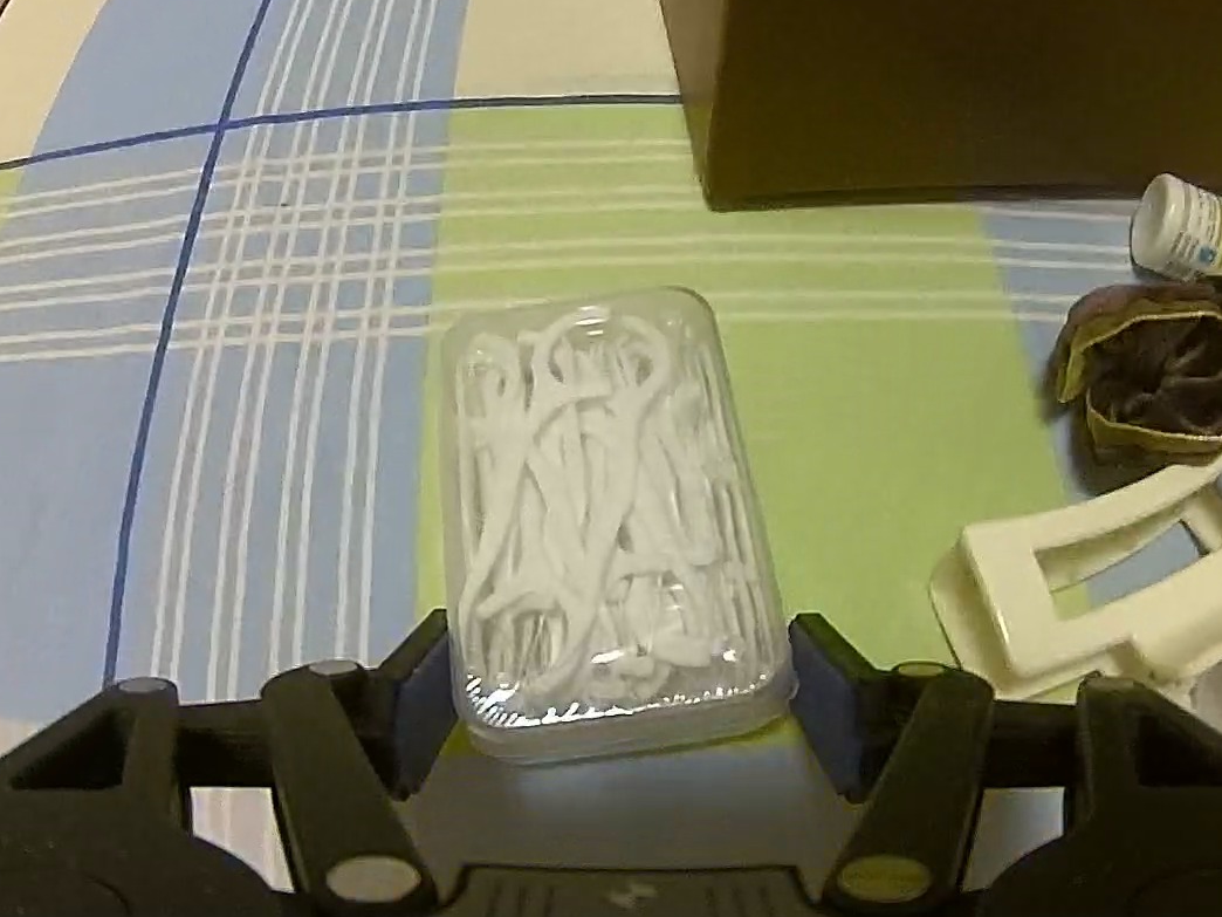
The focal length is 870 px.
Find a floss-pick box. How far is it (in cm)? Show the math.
Pixel: (609, 513)
Edge pixels: (445, 548), (757, 505)
Size in the image = √((757 - 445)² + (548 - 505)²) = 315 px
Real size ≈ 5.3 cm
Distance from the camera = focal length × real size / size in the image = 870 × 5.3 / 315 = 14.6 cm
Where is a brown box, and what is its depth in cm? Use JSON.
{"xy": [1048, 9], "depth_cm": 16.0}
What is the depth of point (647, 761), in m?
0.161
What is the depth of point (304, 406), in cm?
19.4
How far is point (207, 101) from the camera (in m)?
0.237
